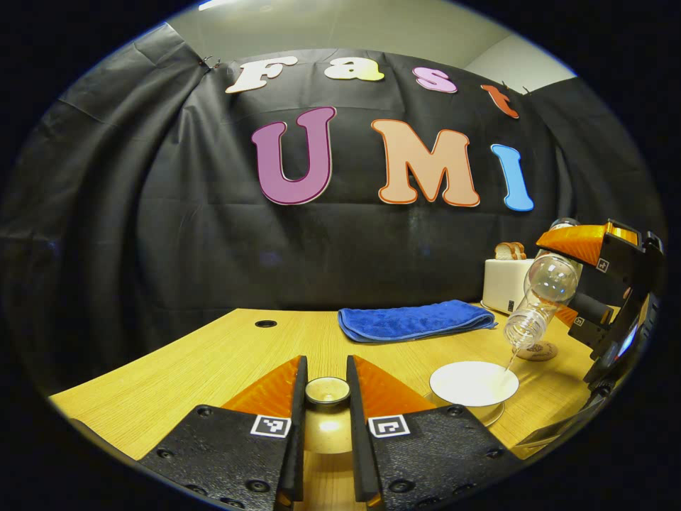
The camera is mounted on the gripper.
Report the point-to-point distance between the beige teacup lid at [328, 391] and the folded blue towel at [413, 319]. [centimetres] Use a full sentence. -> The actual distance between the beige teacup lid at [328, 391] and the folded blue towel at [413, 319] is close to 37.7 centimeters.
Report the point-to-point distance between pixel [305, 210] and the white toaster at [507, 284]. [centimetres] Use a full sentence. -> The actual distance between pixel [305, 210] and the white toaster at [507, 284] is close to 59.5 centimeters.
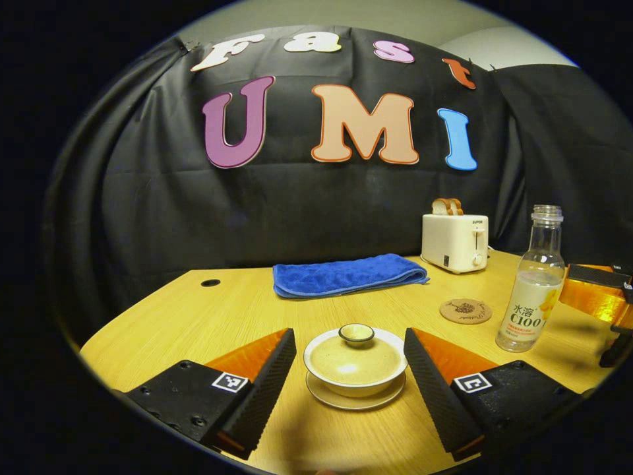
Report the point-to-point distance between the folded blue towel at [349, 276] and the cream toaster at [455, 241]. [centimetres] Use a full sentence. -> The actual distance between the folded blue towel at [349, 276] and the cream toaster at [455, 241] is close to 27.1 centimeters.
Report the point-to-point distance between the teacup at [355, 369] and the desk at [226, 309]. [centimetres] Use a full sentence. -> The actual distance between the teacup at [355, 369] and the desk at [226, 309] is close to 30.1 centimeters.
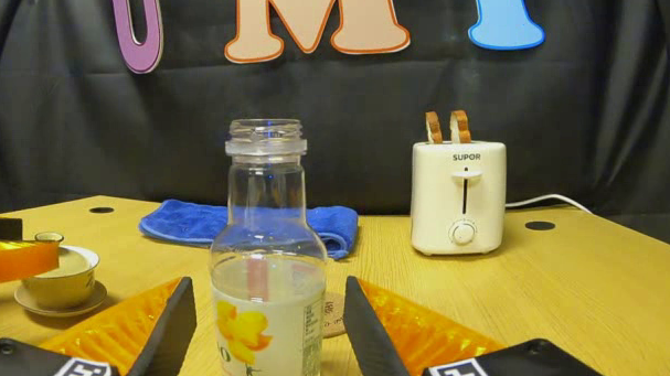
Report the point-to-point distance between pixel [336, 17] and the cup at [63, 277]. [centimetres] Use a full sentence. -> The actual distance between pixel [336, 17] and the cup at [63, 277] is close to 64.0 centimeters.
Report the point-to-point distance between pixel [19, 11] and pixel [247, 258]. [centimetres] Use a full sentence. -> The actual distance between pixel [19, 11] and pixel [247, 258] is close to 142.1 centimeters.
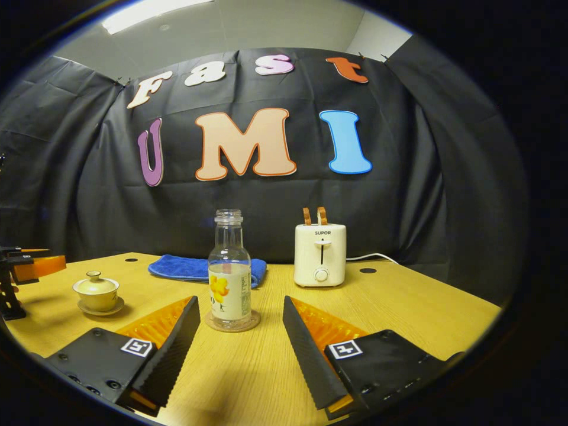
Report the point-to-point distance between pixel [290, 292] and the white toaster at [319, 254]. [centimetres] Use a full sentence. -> The actual distance between pixel [290, 292] and the white toaster at [319, 254] is close to 11.8 centimeters.
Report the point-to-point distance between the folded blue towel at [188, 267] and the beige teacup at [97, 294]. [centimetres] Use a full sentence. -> The actual distance between the folded blue towel at [188, 267] and the beige teacup at [97, 294] is close to 30.1 centimeters.
